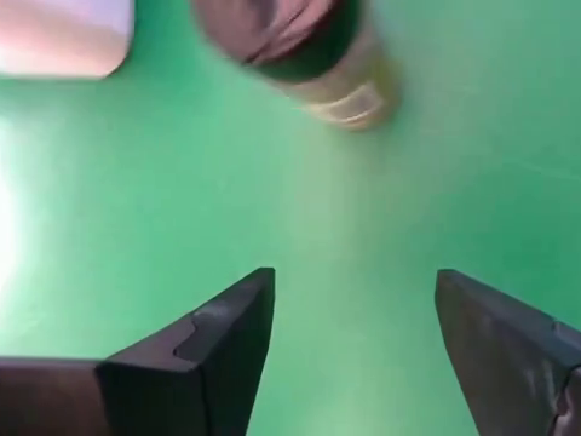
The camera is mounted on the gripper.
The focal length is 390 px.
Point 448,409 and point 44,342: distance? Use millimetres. ~271 mm.
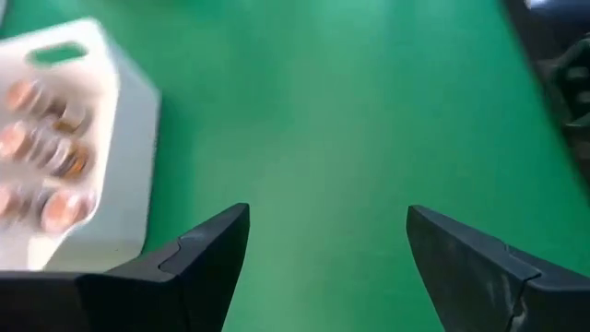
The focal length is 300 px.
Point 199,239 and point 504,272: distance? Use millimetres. ~70 mm.
